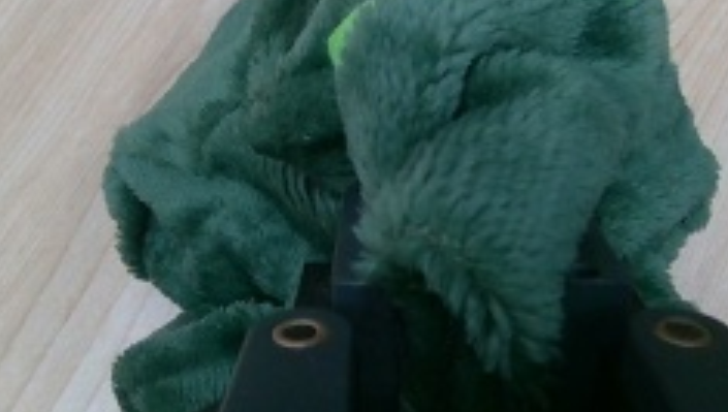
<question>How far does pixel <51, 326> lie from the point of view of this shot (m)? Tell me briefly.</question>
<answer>From the viewpoint of this photo, pixel <51, 326> is 0.202 m away.</answer>
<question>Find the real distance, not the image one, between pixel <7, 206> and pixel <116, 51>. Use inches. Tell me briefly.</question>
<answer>Pixel <7, 206> and pixel <116, 51> sit about 2.3 in from each other.</answer>
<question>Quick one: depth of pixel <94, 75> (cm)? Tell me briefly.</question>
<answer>Seen from the camera, pixel <94, 75> lies at a depth of 21.4 cm.</answer>
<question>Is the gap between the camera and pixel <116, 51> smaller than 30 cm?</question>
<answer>Yes.</answer>
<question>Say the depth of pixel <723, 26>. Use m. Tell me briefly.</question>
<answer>Relative to the camera, pixel <723, 26> sits at a depth of 0.206 m.</answer>
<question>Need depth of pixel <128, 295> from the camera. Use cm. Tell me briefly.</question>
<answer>The range from the camera to pixel <128, 295> is 20.2 cm.</answer>
